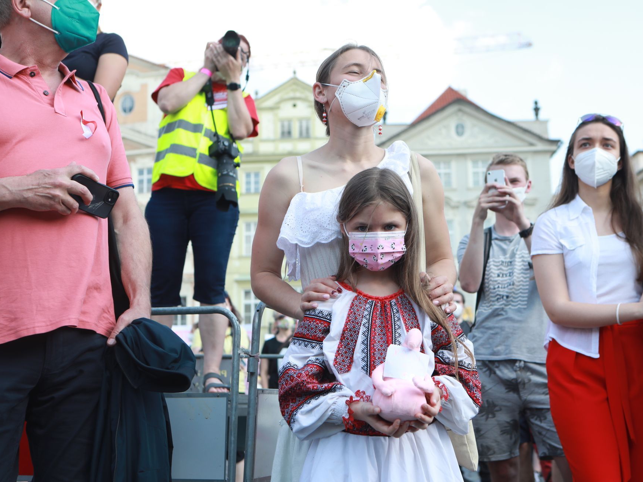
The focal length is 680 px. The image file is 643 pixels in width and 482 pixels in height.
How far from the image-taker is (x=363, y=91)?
3137 millimetres

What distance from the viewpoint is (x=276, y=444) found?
122 inches

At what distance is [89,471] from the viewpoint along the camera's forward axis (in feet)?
8.81

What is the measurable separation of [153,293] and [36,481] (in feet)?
7.09

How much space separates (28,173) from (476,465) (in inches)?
84.8

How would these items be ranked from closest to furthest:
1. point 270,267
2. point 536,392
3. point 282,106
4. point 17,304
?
point 17,304, point 270,267, point 536,392, point 282,106

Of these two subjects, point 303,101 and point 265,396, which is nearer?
point 265,396

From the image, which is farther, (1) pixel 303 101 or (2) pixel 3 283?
(1) pixel 303 101

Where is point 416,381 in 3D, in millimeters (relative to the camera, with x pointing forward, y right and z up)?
(2322, 326, -481)

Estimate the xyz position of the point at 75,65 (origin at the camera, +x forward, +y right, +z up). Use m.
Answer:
(4.38, -1.57, 1.12)

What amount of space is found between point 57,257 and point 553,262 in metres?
2.64

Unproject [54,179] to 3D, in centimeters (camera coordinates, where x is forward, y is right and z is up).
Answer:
(259, -101, 23)

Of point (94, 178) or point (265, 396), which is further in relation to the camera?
point (265, 396)

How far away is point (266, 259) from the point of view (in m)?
3.22

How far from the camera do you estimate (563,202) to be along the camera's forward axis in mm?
4157

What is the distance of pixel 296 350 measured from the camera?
8.91ft

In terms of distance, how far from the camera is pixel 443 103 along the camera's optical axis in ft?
148

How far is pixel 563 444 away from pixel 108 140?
9.06 ft

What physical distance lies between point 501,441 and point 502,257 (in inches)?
49.9

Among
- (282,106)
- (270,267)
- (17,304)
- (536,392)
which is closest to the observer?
(17,304)

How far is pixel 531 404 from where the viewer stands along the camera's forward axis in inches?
172

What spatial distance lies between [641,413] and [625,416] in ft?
0.30

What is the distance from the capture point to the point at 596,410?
3487 mm
